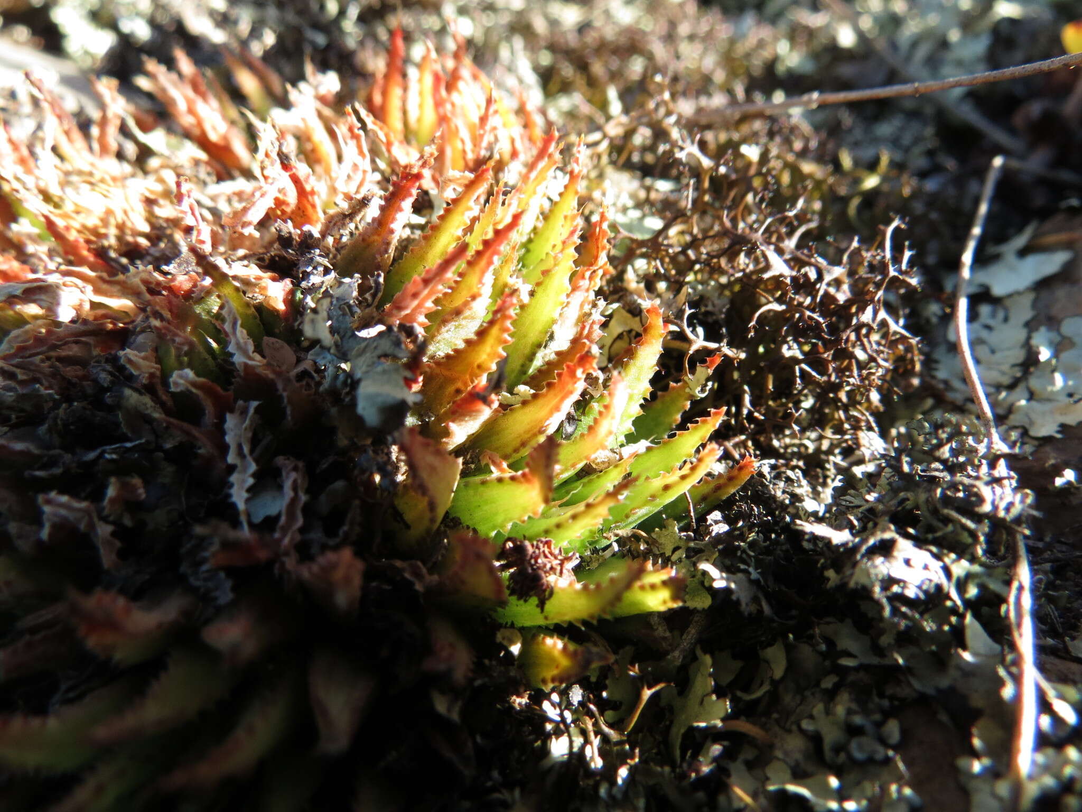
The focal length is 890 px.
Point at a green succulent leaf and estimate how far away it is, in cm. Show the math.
Position in the image: (599, 596)
Endpoints: (496, 617), (682, 580)
Size in the image = sqrt((682 - 496)**2 + (617 - 580)**2) = 190 px
Real size ~ 2.2 cm
Depth = focal length * real size / size in the image = 890 * 2.2 / 190 = 10.3 cm
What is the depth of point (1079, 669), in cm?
10.8
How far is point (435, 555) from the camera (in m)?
0.106
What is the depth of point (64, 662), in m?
0.097
